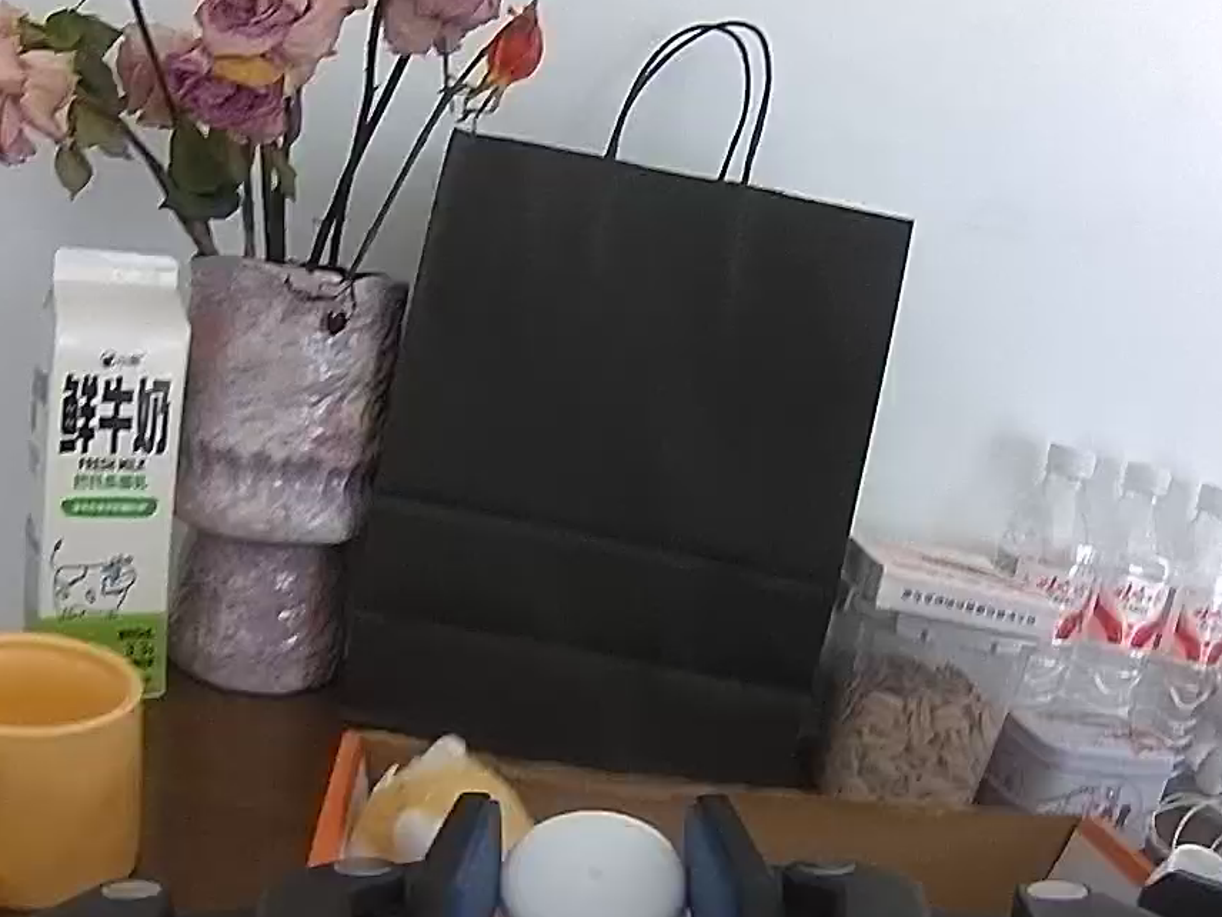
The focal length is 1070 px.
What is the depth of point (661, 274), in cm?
54.6
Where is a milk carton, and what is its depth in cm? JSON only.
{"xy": [106, 393], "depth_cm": 48.9}
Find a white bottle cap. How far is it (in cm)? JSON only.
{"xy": [590, 890], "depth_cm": 12.9}
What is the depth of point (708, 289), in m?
0.546
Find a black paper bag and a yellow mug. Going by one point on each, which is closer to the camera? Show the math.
Black paper bag: at (638, 374), depth: about 55.4 cm
Yellow mug: at (74, 793), depth: about 34.2 cm
Depths: 34.2 < 55.4
Answer: yellow mug
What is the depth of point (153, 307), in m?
0.505
